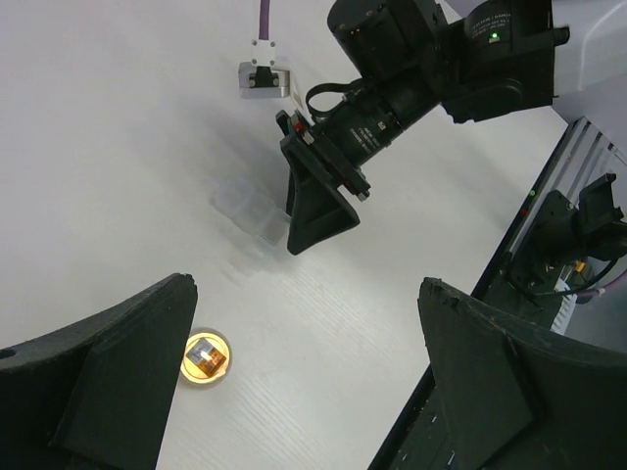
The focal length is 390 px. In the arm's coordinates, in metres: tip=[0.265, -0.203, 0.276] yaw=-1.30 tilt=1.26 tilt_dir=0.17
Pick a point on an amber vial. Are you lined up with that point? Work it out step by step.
Amber vial: pixel (206, 358)
Going straight down, the gripper lands at: (228, 345)
Gap right in the picture ≈ -0.025 m
Gap up in the picture ≈ -0.019 m
Picture right, in the arm's axes = (cos(yaw), sin(yaw)) = (cos(-1.30), sin(-1.30)) = (0.267, -0.964)
Picture up, in the arm's axes = (-sin(yaw), cos(yaw)) = (0.964, 0.267)
Move = gap right × picture right + gap up × picture up = -0.025 × (0.267, -0.964) + (-0.019) × (0.964, 0.267) = (-0.025, 0.019) m
New position = tip + move = (0.265, -0.203) + (-0.025, 0.019) = (0.240, -0.184) m
Length of the move = √((-0.025)² + 0.019²) = 0.031 m
Lined up (within 0.02 m)? 0.031 ≥ 0.02, so no
